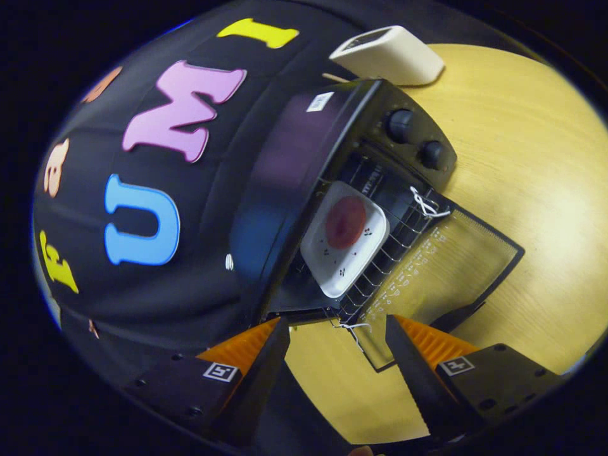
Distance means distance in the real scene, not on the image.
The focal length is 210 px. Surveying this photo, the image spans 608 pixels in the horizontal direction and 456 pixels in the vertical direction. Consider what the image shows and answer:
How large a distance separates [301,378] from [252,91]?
37.99 inches

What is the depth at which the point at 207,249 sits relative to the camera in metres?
0.687

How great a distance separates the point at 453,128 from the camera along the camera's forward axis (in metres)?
0.226

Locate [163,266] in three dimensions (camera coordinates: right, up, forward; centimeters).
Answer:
(-53.5, -15.4, 63.6)

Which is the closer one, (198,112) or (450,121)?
(450,121)

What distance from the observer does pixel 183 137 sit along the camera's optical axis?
484mm

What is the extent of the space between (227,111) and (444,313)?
0.737 m

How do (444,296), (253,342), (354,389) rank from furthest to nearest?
(354,389), (444,296), (253,342)

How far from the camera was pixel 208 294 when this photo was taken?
2.383ft

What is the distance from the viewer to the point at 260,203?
10.06 inches

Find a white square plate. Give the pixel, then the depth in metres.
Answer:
[344, 237], 0.289 metres

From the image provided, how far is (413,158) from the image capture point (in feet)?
0.581

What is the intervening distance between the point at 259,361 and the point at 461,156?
0.345 metres

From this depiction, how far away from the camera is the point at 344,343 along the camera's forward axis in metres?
0.337

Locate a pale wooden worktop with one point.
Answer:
(547,190)

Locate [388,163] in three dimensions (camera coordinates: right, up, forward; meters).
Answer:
(0.078, 0.071, 0.177)

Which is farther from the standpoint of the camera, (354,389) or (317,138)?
(354,389)

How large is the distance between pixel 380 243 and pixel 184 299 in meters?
0.791

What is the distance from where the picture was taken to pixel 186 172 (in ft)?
1.781
